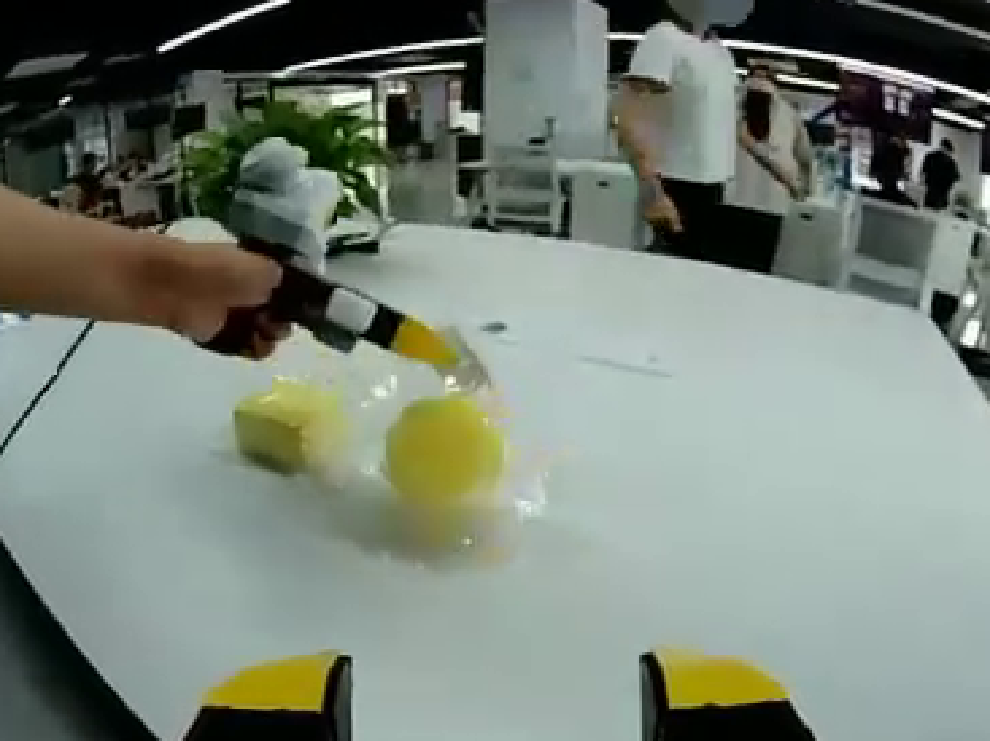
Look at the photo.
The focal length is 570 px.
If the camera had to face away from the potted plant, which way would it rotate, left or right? right
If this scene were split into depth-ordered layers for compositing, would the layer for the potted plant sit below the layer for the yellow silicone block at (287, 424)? yes
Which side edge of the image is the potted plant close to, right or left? left
